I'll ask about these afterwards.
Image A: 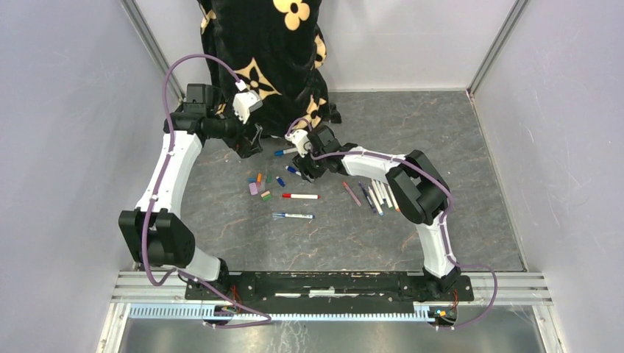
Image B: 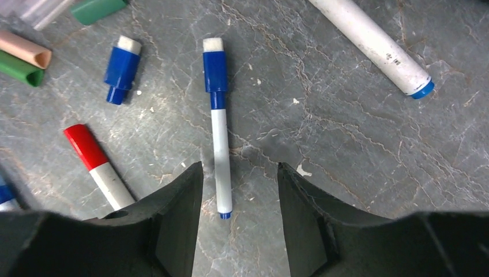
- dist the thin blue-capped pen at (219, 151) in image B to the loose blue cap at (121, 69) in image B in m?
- 0.08 m
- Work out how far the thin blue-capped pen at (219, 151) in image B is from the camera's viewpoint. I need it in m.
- 0.15 m
